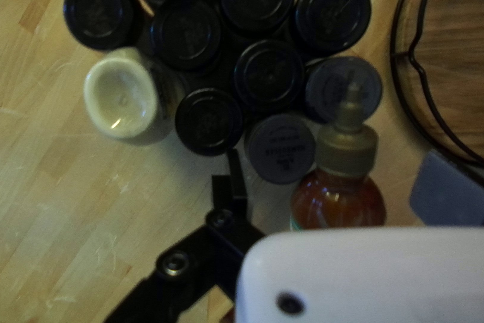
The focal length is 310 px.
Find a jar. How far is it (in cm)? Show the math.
Location: (269, 74)
Edge pixels: (236, 92), (300, 58)
Size in the image = sqrt((300 - 236)^2 + (92 - 58)^2) = 72 px
True size ≈ 4.3 cm
Distance = focal length * true size / size in the image = 310 * 4.3 / 72 = 18.5 cm
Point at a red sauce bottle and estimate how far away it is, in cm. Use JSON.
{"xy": [337, 201], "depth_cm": 18.5}
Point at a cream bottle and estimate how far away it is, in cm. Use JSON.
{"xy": [122, 98], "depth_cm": 16.9}
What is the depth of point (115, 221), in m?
0.328
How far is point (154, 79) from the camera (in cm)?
17.5
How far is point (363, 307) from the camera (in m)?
0.067
